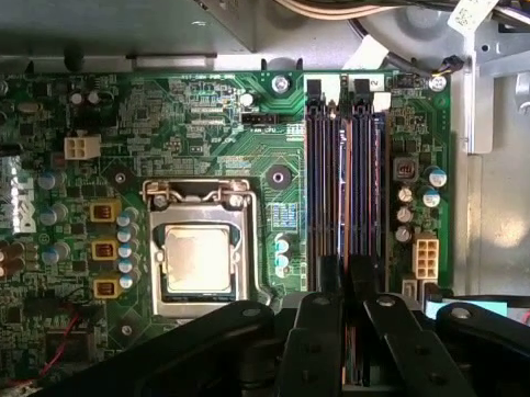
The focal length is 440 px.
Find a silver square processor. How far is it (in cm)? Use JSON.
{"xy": [198, 249], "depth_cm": 20.2}
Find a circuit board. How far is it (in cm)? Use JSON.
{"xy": [74, 161], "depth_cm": 20.4}
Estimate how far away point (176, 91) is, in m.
0.202
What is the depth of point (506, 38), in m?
0.202
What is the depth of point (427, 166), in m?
0.201
